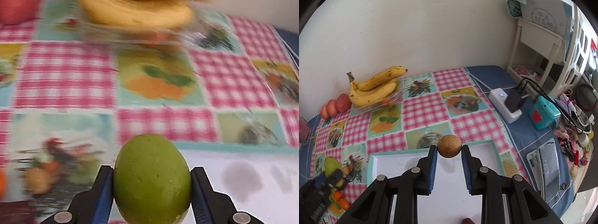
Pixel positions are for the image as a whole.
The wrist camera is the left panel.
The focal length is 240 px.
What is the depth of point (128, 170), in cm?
10.3
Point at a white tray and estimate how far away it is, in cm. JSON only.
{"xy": [281, 209], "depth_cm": 24.3}
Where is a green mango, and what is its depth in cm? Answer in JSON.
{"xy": [152, 182], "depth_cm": 9.9}
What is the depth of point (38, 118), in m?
0.245
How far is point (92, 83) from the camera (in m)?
0.283
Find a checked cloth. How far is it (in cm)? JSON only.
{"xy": [67, 76], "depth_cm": 28.1}
